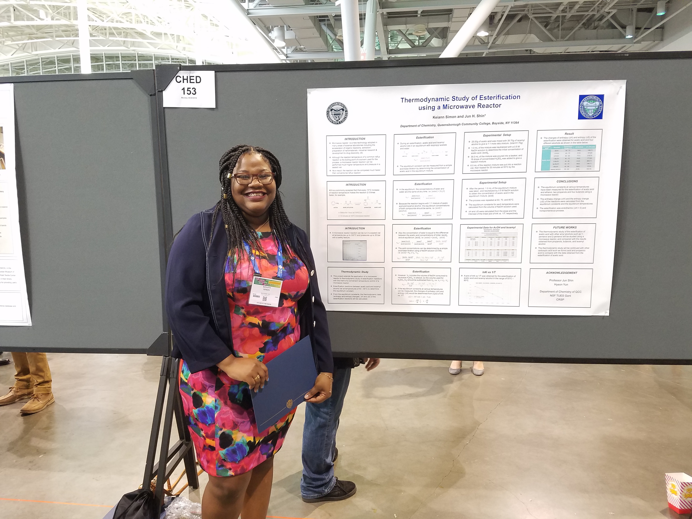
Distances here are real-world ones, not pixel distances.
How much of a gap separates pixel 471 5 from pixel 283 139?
490cm

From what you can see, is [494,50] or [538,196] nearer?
[538,196]

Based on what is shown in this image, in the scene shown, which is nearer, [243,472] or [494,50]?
[243,472]

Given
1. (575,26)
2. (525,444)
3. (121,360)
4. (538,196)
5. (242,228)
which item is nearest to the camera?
(242,228)

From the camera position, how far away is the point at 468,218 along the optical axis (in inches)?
54.9

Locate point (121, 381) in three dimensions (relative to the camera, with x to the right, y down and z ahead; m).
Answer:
(-1.89, 1.03, 3.15)

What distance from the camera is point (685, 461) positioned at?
2121 mm

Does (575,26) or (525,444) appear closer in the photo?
(525,444)

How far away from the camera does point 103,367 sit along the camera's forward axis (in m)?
3.44

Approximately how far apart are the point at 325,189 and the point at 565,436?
87.2 inches

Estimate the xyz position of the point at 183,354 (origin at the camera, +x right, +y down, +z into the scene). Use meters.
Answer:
(-0.48, 0.28, 1.09)

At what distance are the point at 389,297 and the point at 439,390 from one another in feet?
6.16

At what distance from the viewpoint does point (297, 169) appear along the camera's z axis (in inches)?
55.4

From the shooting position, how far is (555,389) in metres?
3.00

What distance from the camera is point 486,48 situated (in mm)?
6883

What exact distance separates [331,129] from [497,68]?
620 mm

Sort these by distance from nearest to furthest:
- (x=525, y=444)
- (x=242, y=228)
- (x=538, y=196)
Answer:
(x=242, y=228) → (x=538, y=196) → (x=525, y=444)

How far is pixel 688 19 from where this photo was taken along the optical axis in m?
5.45

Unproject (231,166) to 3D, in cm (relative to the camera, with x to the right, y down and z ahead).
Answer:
(-35, -28, 114)

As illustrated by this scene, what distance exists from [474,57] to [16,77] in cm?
169

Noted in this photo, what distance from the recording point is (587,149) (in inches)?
52.4

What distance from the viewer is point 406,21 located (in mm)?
6332

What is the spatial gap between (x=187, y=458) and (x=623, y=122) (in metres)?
2.32
